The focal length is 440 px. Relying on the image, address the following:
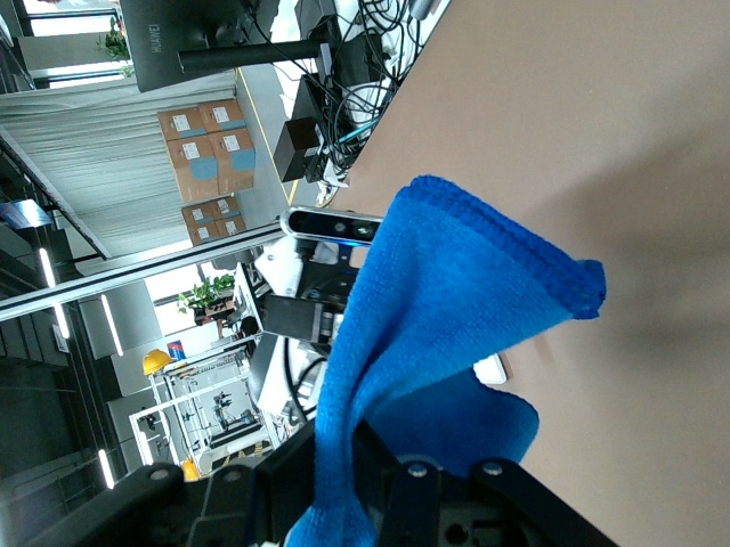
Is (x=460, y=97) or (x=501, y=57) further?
(x=460, y=97)

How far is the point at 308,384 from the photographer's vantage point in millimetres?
310

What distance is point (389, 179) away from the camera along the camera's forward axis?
0.923 meters

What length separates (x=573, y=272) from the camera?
0.136m

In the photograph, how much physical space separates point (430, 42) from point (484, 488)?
709 mm

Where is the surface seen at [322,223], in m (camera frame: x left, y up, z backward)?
(0.030, 0.033, -0.287)

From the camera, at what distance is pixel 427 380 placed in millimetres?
142

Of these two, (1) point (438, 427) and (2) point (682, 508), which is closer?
(1) point (438, 427)

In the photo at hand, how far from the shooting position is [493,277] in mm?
141

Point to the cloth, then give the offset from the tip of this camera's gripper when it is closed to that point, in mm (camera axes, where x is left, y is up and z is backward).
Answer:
(456, 296), offset (-40, 53, 20)

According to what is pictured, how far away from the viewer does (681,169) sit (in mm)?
407

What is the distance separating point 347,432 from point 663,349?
0.473 m

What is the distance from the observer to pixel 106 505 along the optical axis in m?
0.096

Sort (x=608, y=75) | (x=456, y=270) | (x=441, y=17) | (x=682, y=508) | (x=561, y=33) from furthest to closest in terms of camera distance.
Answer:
(x=441, y=17) > (x=682, y=508) > (x=561, y=33) > (x=608, y=75) > (x=456, y=270)

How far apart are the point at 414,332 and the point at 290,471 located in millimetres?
56

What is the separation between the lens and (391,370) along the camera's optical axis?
0.140 metres

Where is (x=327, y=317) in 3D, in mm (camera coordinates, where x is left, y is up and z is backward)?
(27, -29, -303)

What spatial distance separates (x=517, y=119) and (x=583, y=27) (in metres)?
0.131
